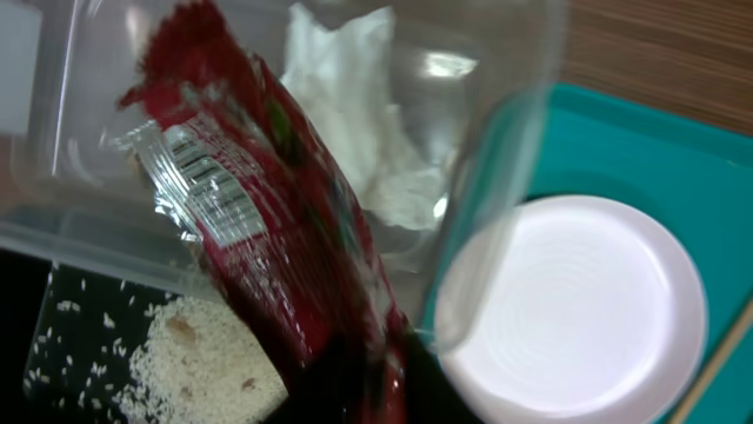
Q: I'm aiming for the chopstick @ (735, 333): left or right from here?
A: From what I can see, right.
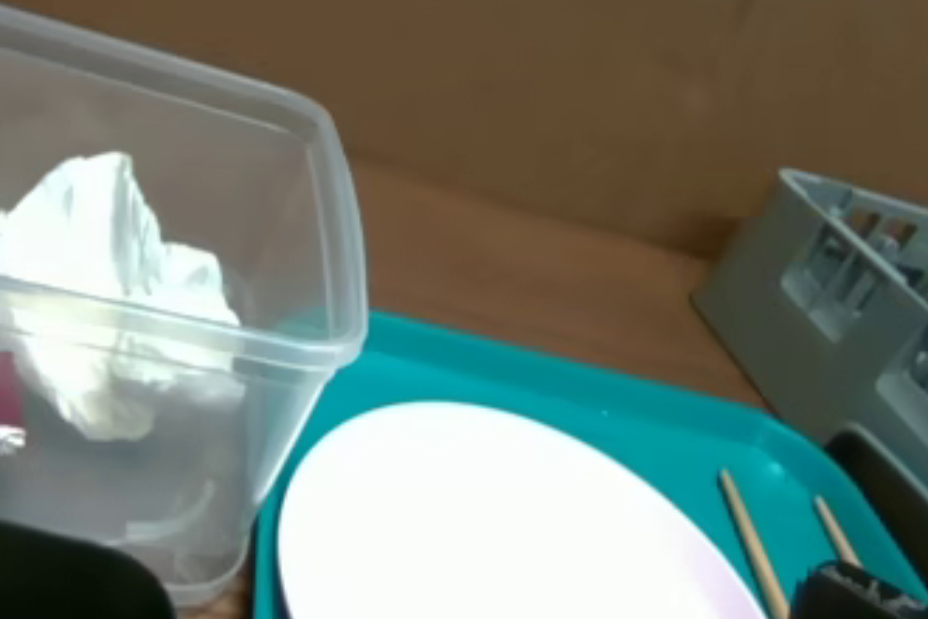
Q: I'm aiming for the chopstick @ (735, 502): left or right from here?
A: From what I can see, right.
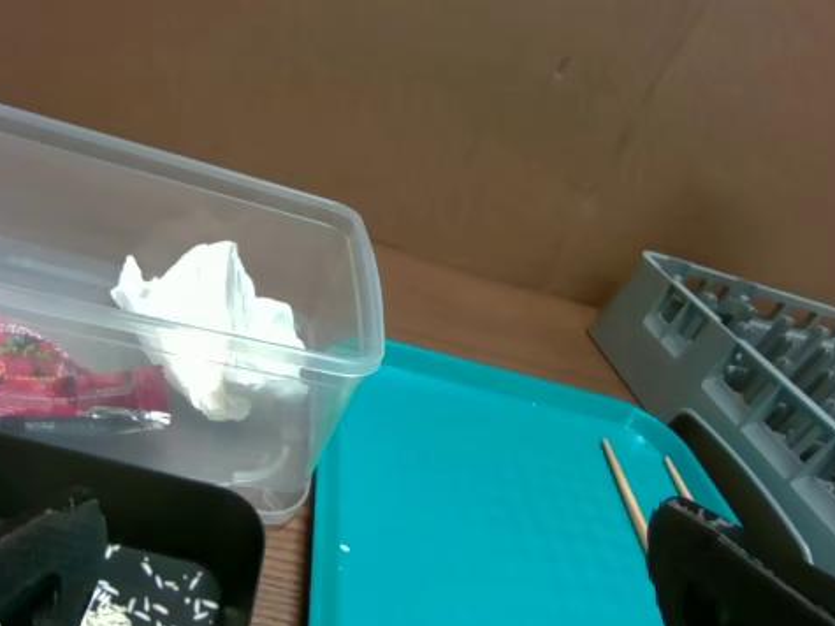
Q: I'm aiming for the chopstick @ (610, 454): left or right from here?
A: From what I can see, right.
